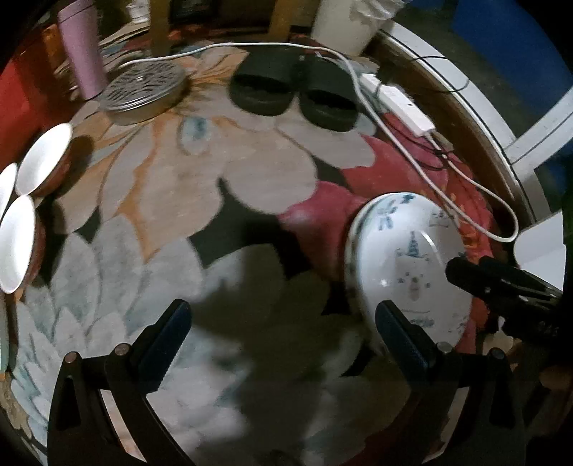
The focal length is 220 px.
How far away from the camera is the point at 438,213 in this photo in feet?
0.72

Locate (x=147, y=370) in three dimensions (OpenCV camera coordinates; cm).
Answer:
(-5.2, 5.0, 6.1)

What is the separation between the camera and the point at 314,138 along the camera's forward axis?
27.3 centimetres

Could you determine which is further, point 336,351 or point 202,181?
point 202,181

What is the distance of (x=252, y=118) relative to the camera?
10.29 inches

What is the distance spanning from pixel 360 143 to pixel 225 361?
0.32 metres

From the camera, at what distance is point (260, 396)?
159 mm

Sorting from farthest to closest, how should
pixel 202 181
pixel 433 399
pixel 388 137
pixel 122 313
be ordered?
pixel 388 137 → pixel 202 181 → pixel 122 313 → pixel 433 399

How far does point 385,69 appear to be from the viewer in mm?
327

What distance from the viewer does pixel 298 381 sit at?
0.562 feet

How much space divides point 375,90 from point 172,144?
1.296ft

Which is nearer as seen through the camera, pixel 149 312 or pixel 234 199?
pixel 149 312

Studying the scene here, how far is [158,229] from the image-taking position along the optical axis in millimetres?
188

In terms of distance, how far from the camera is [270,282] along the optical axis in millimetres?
198

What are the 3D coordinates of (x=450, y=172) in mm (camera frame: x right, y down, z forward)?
(343, -137, 347)

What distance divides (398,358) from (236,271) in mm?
152

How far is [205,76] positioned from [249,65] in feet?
0.29

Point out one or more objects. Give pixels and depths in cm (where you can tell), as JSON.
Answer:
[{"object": "pink tumbler", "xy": [81, 47]}, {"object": "round metal grille tin", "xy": [143, 90], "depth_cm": 19.8}]
